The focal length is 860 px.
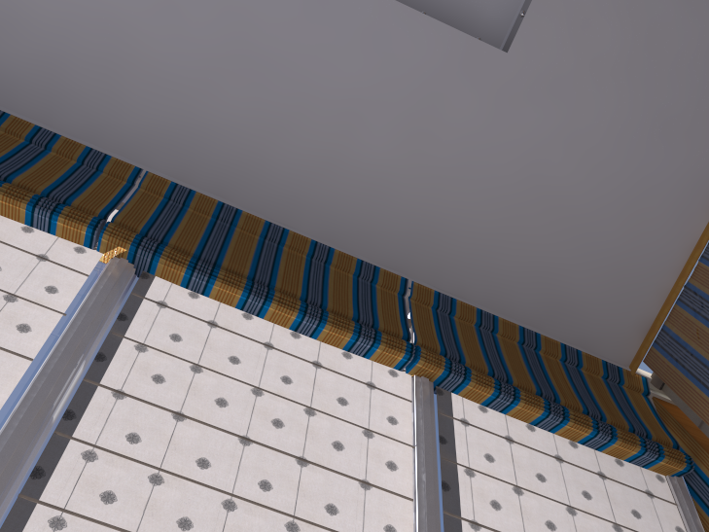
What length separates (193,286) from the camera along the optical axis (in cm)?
393

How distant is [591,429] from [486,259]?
3.73ft

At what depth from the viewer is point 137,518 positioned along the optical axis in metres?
2.78

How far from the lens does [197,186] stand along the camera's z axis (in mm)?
4635

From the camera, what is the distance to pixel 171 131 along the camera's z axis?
4557mm

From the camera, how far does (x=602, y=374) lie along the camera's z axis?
487 centimetres

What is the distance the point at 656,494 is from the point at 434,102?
89.8 inches

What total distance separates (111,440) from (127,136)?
80.3 inches

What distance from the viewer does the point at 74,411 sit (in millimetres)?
3045

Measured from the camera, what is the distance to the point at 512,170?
15.4ft

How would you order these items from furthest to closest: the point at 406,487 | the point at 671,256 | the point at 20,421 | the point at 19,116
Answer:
the point at 671,256 > the point at 19,116 > the point at 406,487 > the point at 20,421

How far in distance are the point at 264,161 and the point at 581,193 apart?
1.75m

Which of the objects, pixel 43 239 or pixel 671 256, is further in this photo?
pixel 671 256

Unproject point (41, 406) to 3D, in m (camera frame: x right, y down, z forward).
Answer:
(-1.07, 0.48, 2.96)

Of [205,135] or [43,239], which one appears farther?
[205,135]

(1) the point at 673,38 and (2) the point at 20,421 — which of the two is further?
(1) the point at 673,38

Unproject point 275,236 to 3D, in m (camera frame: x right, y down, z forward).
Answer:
(-0.42, -0.15, 4.58)

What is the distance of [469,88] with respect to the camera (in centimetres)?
458

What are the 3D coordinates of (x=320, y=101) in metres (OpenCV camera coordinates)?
(-0.18, -0.87, 4.56)

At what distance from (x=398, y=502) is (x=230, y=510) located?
0.72m

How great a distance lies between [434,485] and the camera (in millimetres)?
3506

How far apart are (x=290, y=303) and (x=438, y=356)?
2.48 feet

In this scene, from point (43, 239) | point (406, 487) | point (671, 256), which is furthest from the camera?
point (671, 256)
